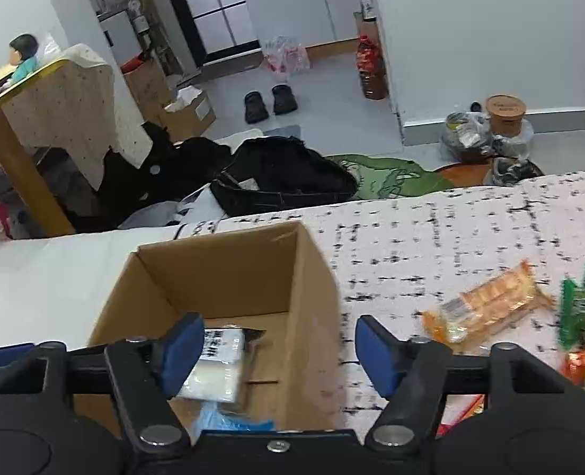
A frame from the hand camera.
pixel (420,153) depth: 1.27 metres.
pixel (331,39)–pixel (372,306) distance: 2.27 metres.
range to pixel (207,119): 1.89 metres.
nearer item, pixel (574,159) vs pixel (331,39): Pixel (574,159).
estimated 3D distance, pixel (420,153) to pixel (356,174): 0.24 metres.
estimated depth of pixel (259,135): 1.64 metres.
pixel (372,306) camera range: 0.33 metres.
